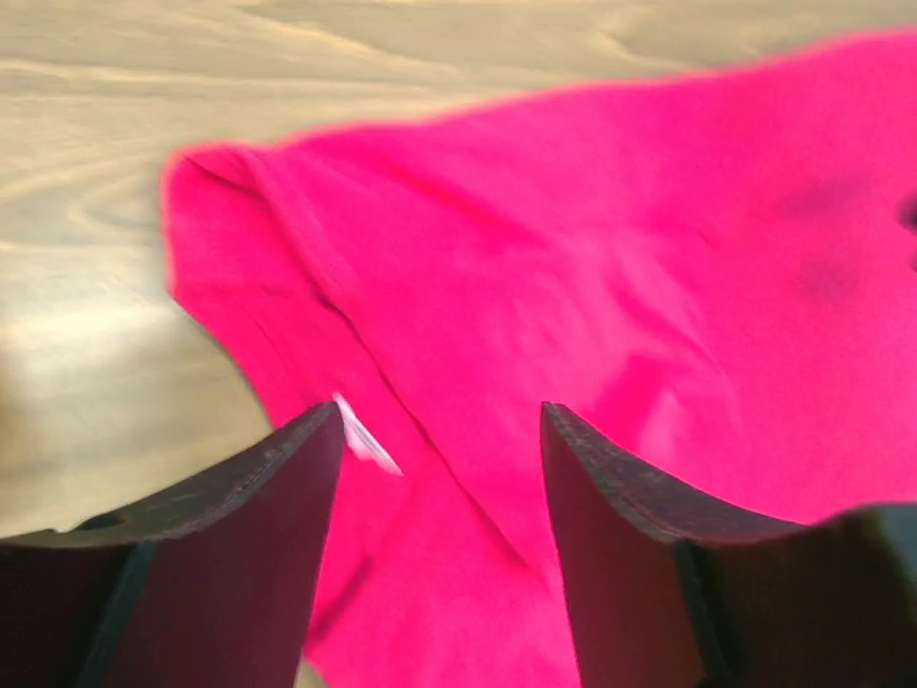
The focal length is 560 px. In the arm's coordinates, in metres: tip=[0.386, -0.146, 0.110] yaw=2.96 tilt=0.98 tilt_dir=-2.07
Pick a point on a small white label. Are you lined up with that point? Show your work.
Small white label: at (361, 440)
Spot straight below the gripper: (354, 394)
Error right in the image ~ 0.004 m
Error up in the image ~ -0.020 m
Image right, in the arm's axes = (cos(yaw), sin(yaw)) = (cos(2.96), sin(2.96)) = (-0.984, 0.181)
Image up, in the arm's axes = (-sin(yaw), cos(yaw)) = (-0.181, -0.984)
Move = error right * image right + error up * image up = 0.004 * (-0.984, 0.181) + (-0.020) * (-0.181, -0.984) = (0.000, 0.020) m
Goal = tip + move = (0.386, -0.146) + (0.000, 0.020) = (0.386, -0.126) m
Length of the move = sqrt(0.000**2 + 0.020**2) = 0.02000 m
Lined up (within 0.02 m)? 0.02000 >= 0.02, so no
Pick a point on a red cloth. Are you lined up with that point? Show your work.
Red cloth: at (669, 258)
Spot straight below the gripper: (354, 394)
Error right in the image ~ 0.173 m
Error up in the image ~ 0.068 m
Image right, in the arm's axes = (cos(yaw), sin(yaw)) = (cos(2.96), sin(2.96)) = (-0.984, 0.181)
Image up, in the arm's axes = (-sin(yaw), cos(yaw)) = (-0.181, -0.984)
Move = error right * image right + error up * image up = 0.173 * (-0.984, 0.181) + 0.068 * (-0.181, -0.984) = (-0.183, -0.036) m
Goal = tip + move = (0.386, -0.146) + (-0.183, -0.036) = (0.203, -0.182) m
Length of the move = sqrt((-0.183)**2 + (-0.036)**2) = 0.187 m
Lined up (within 0.02 m)? 0.187 >= 0.02, so no
